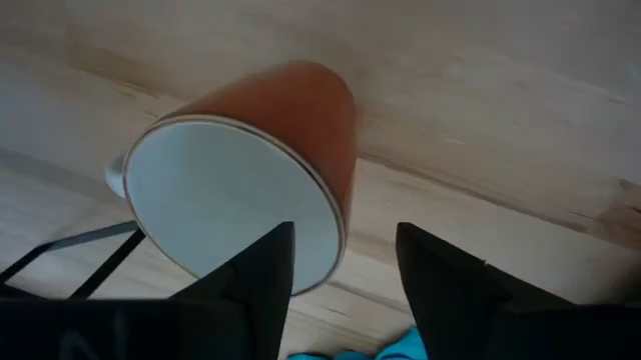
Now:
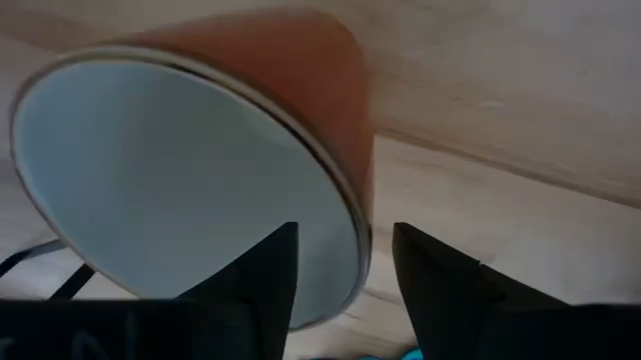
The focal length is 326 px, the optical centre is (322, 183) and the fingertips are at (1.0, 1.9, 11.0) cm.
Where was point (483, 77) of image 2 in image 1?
[445, 120]
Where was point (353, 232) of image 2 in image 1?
[337, 233]
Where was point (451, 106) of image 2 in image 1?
[420, 140]
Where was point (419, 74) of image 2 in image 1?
[396, 115]
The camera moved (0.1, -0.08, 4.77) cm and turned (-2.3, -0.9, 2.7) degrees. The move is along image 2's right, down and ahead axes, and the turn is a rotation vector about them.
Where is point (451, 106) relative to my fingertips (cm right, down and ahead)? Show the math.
Match in image 1: (420, 140)
Lens distortion: small
Without the rotation = (420, 140) rotated by (2.3, 0.9, -2.7) degrees = (424, 122)
Shift in x = 424 − 451 = -27 px
Pixels from centre = 424 − 322 = 102 px
Depth = (focal length × move right − pixels from centre × move ahead) ÷ shift = (326 × 0.1 − 102 × 4.77) ÷ (-27) = (32.6 − 486.54) ÷ (-27) = -453.94 ÷ (-27) = 16.8 cm
Right of the camera = (x − centre x) × depth ÷ focal length = (451 − 322) × 16.8 ÷ 326 = 6.6 cm
Down from the camera = (y − centre y) × depth ÷ focal length = (106 − 183) × 16.8 ÷ 326 = -4.0 cm
From the fingertips = (right, down, depth) − fingertips = (6.6, -4.0, 16.8) − (1.0, 1.9, 11.0) = (5.6, -5.9, 5.8) cm
If I closed now, would that point be between the fingertips? no
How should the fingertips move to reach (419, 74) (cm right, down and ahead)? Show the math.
Match in image 1: (396, 115)
Lens distortion: small
Without the rotation = (396, 115) rotated by (2.3, 0.9, -2.7) degrees = (398, 97)
Shift in y = 97 − 74 = 23 px
Pixels from centre = 97 − 183 = -86 px
Depth = (focal length × move down − pixels from centre × move ahead) ÷ shift = (326 × (-0.08) − (-86) × 4.77) ÷ 23 = (-26.08 − (-410.22)) ÷ 23 = 384.14 ÷ 23 = 16.7 cm
Right of the camera = (x − centre x) × depth ÷ focal length = (419 − 322) × 16.7 ÷ 326 = 5.0 cm
Down from the camera = (y − centre y) × depth ÷ focal length = (74 − 183) × 16.7 ÷ 326 = -5.6 cm
From the fingertips = (right, down, depth) − fingertips = (5.0, -5.6, 16.7) − (1.0, 1.9, 11.0) = (4.0, -7.5, 5.7) cm
If I closed now, would that point be between the fingertips? no
